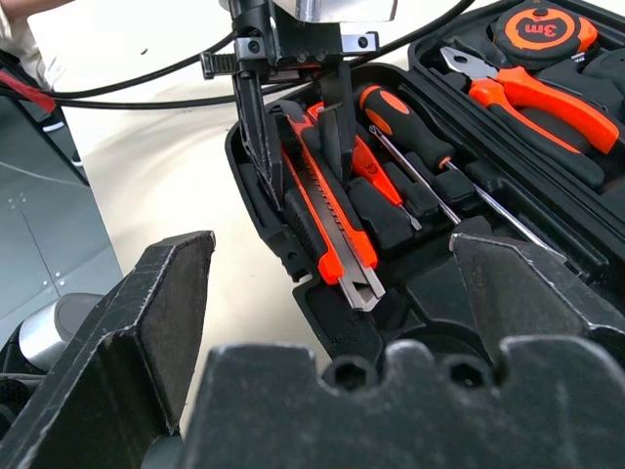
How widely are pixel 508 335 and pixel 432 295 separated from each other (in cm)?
11.1

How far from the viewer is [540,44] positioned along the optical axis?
0.869 feet

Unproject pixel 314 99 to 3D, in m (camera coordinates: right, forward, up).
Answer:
(0.005, 0.278, 0.096)

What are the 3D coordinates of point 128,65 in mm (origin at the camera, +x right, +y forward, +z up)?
(-179, 385, 167)

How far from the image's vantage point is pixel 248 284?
22.6 centimetres

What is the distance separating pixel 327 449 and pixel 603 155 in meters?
0.255

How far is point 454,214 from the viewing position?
0.210 m

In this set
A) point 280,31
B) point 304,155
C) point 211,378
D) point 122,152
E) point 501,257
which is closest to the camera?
point 211,378

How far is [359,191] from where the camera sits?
0.730 ft

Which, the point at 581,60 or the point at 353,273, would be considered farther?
the point at 581,60

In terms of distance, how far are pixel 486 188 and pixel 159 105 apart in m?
0.271

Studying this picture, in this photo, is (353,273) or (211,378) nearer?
(211,378)

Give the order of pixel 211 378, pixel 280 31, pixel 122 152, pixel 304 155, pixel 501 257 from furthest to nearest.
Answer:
pixel 122 152 > pixel 304 155 > pixel 280 31 > pixel 501 257 > pixel 211 378

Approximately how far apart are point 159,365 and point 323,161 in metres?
0.181

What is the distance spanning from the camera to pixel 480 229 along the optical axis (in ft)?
0.640

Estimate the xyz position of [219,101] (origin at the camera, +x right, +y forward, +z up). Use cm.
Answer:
(-7.2, 31.4, 10.7)

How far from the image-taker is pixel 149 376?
0.204 feet

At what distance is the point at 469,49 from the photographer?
282 millimetres

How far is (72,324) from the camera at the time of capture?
354 mm

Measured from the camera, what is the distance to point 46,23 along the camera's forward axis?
0.470m

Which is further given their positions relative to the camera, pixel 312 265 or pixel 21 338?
pixel 21 338

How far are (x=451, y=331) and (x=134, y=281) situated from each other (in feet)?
0.493

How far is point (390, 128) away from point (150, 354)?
0.226 metres
